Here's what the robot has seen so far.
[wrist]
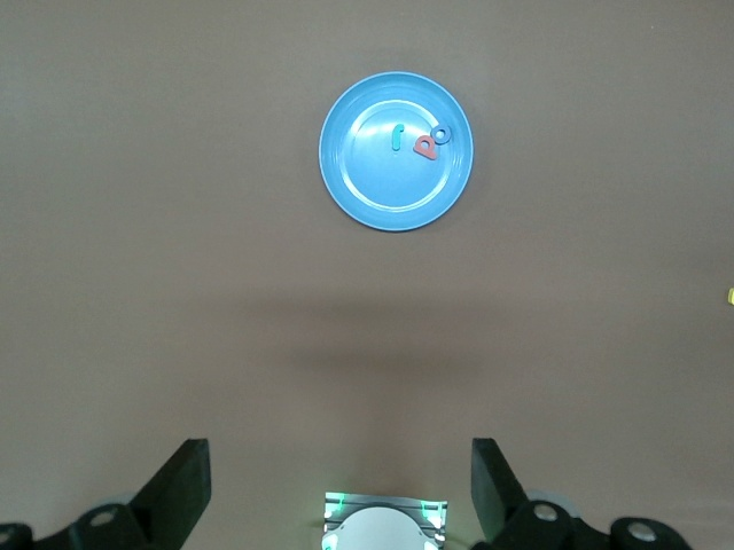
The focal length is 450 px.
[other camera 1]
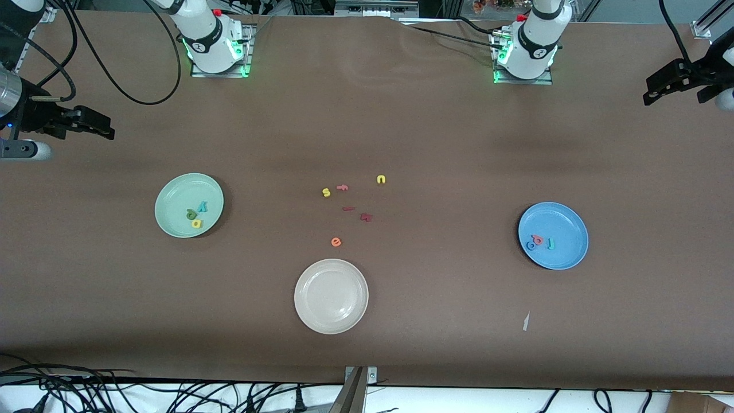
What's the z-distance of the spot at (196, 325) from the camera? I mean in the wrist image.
Close to 0.657m.

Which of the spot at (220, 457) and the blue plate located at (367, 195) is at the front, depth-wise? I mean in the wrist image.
The blue plate located at (367, 195).

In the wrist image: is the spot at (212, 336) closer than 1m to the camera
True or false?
true

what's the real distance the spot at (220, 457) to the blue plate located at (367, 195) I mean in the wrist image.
Close to 0.474m.

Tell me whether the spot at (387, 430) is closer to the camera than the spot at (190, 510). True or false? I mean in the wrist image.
false

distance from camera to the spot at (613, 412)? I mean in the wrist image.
It's roughly 0.660m from the lens.

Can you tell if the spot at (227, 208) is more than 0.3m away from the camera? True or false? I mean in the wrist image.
true

